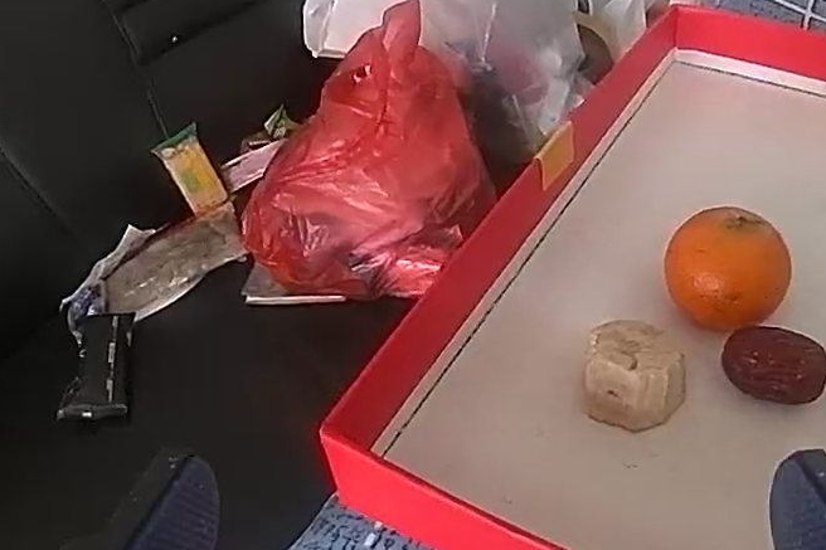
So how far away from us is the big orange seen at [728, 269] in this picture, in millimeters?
From the lens, the big orange seen at [728, 269] is about 192 millimeters away.
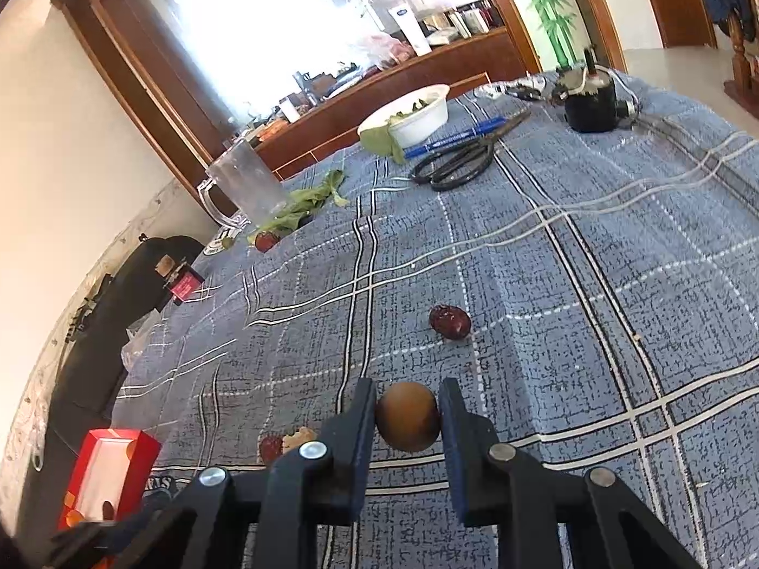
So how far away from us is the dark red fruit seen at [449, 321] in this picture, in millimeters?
From the lens, the dark red fruit seen at [449, 321] is about 181 millimeters away.
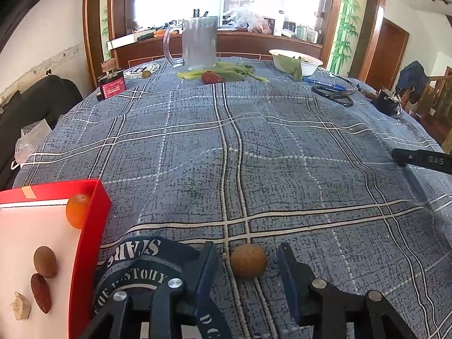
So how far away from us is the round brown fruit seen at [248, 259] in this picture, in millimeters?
From the lens, the round brown fruit seen at [248, 259] is about 108 millimeters away.
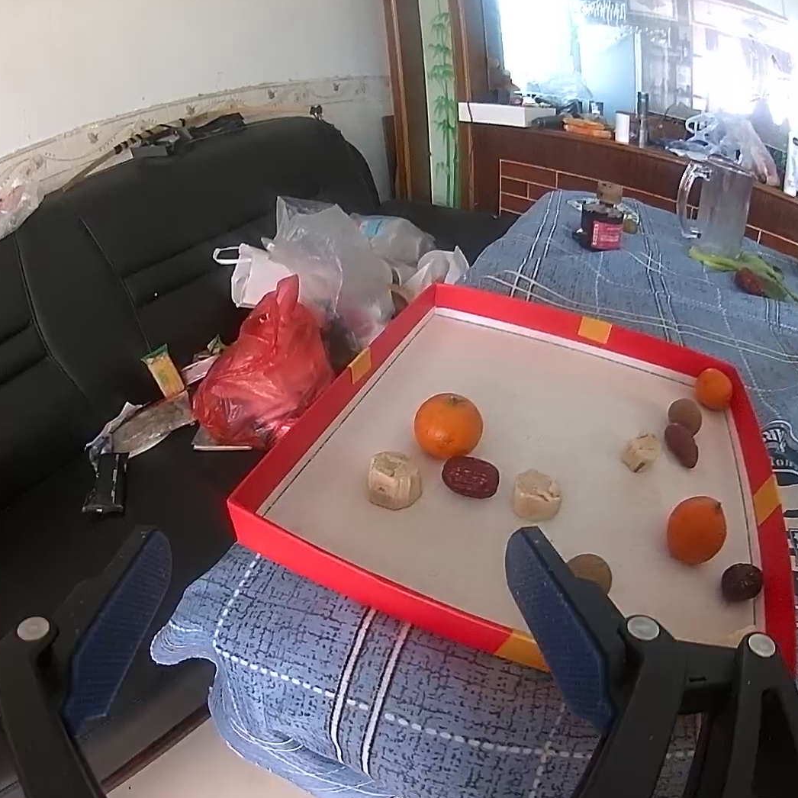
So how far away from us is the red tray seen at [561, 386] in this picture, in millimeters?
From the lens, the red tray seen at [561, 386] is about 286 millimeters away.
